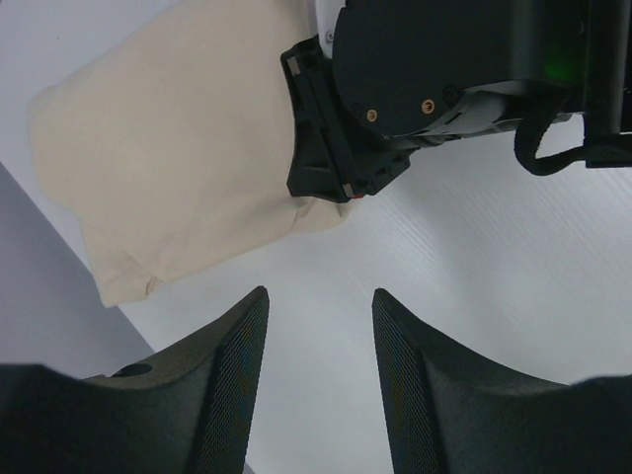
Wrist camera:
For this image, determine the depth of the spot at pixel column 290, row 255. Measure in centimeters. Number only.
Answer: 39.6
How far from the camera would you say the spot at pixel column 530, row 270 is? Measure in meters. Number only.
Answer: 0.329
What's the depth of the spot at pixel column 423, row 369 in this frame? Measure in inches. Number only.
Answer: 3.0
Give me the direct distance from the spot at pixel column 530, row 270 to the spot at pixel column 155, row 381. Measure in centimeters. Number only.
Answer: 33.8
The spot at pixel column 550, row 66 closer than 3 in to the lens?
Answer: nope
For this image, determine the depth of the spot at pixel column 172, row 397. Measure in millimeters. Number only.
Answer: 54
